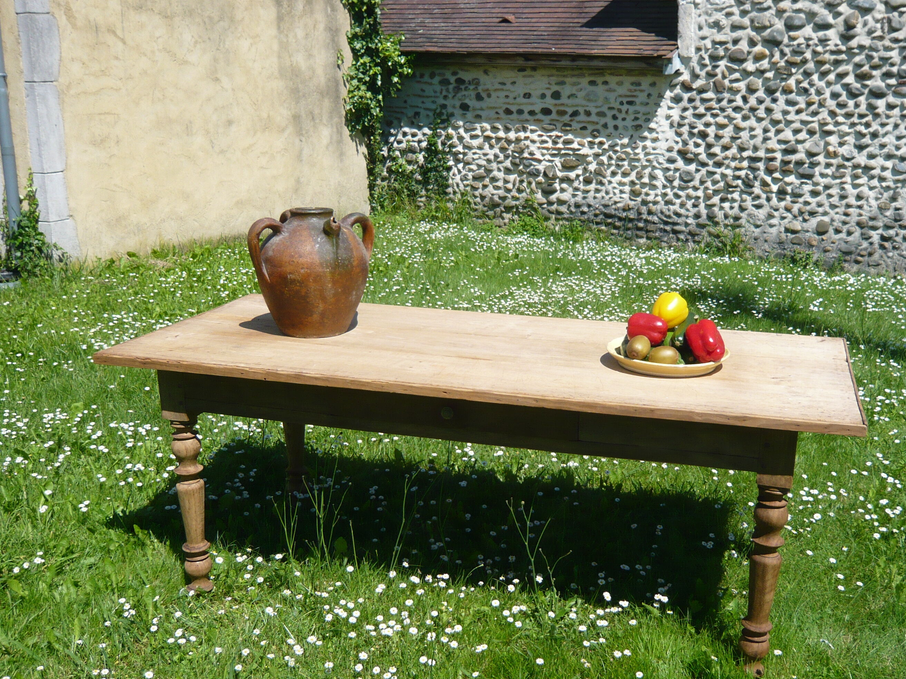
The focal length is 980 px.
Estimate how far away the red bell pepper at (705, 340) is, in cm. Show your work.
Edges: (695, 323), (715, 361)
Real size ≈ 11.4 cm
Apparent size = √((715 − 695)² + (361 − 323)²) = 43 px
Depth = focal length × real size / apparent size = 980 × 11.4 / 43 = 259.8 cm
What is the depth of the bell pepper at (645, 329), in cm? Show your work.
Edges: (627, 320), (666, 335)
Real size ≈ 10.8 cm
Apparent size = √((666 − 627)² + (335 − 320)²) = 42 px
Depth = focal length × real size / apparent size = 980 × 10.8 / 42 = 252.0 cm
